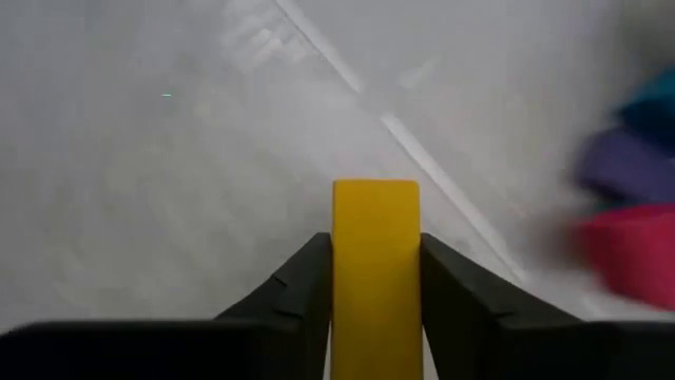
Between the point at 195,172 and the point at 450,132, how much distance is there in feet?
0.413

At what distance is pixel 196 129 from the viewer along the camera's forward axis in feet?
0.561

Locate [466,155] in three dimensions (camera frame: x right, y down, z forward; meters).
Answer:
(0.063, -0.016, 0.164)

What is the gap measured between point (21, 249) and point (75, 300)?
0.038 meters

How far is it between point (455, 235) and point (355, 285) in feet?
0.279

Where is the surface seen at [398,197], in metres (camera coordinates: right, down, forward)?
(0.017, 0.002, 0.096)

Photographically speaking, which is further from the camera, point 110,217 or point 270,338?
point 110,217

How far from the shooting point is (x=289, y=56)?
17.3cm

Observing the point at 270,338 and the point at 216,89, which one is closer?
the point at 270,338

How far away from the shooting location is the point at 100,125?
0.569 feet

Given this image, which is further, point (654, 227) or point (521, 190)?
point (521, 190)

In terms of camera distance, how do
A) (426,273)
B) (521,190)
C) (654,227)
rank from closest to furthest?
(426,273)
(654,227)
(521,190)

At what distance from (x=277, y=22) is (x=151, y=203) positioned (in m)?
0.111

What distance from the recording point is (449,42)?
0.170 metres

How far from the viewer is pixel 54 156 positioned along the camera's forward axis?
0.567 ft

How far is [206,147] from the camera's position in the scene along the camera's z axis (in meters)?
0.170

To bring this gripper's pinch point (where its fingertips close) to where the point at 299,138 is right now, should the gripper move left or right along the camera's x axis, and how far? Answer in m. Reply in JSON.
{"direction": "left", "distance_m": 0.028}

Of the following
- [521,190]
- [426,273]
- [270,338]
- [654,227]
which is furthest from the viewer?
[521,190]

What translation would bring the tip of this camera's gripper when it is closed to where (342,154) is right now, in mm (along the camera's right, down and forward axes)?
(-7, -36, 57)

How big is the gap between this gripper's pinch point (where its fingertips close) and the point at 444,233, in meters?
0.065

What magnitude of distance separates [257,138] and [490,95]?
0.116m

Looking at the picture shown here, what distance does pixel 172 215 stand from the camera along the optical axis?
16.7 cm

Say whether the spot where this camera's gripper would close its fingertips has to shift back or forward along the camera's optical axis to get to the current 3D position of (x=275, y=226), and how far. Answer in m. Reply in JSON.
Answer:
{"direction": "forward", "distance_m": 0.055}

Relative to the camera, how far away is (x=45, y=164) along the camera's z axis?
0.173 meters

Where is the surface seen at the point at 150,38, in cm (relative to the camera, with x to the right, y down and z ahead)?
(-9.7, -7.9, 17.7)

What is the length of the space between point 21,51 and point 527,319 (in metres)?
0.251

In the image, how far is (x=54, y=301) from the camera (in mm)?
165
